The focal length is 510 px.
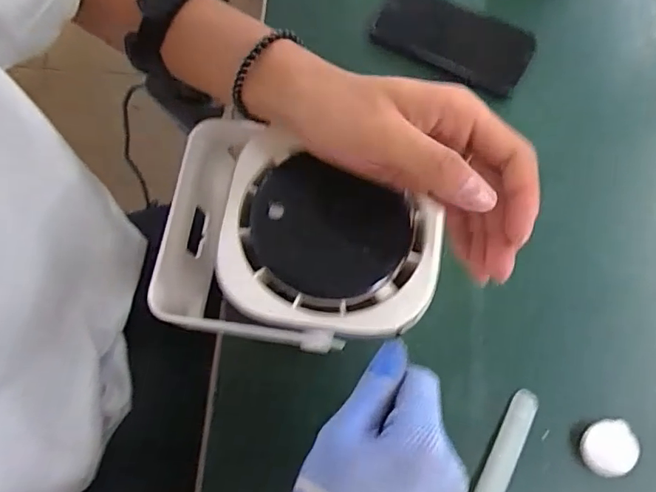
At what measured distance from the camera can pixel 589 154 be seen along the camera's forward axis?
1.605ft

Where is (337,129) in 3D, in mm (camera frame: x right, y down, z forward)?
(5, -60, 267)

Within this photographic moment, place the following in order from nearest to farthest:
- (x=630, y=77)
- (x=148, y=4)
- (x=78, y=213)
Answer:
1. (x=148, y=4)
2. (x=78, y=213)
3. (x=630, y=77)

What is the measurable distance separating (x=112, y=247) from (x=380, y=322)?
10.44 inches

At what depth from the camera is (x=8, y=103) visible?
1.098 feet

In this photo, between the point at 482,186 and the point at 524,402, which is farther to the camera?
the point at 524,402

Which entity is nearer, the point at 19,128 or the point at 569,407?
the point at 19,128

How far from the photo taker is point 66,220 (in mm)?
395

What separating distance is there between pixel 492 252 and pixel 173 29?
0.836ft

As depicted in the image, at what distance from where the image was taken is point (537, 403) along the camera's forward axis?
407mm

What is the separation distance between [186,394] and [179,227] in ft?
0.796

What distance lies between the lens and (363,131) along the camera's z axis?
259mm

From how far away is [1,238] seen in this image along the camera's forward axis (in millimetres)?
351

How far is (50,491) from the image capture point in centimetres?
39.1

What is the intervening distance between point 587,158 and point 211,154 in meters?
0.348

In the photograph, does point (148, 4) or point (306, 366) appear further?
point (306, 366)

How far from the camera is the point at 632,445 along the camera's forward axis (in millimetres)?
382

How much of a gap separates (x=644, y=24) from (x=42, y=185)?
1.878 feet

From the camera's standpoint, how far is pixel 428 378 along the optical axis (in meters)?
0.291

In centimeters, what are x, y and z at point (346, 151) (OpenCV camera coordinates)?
(0.9, -5.0, 27.0)

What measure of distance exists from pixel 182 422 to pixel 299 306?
12.07 inches

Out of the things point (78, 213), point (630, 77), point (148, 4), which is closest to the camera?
point (148, 4)

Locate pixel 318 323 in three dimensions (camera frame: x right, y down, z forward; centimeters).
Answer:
(-0.6, 4.8, 31.8)
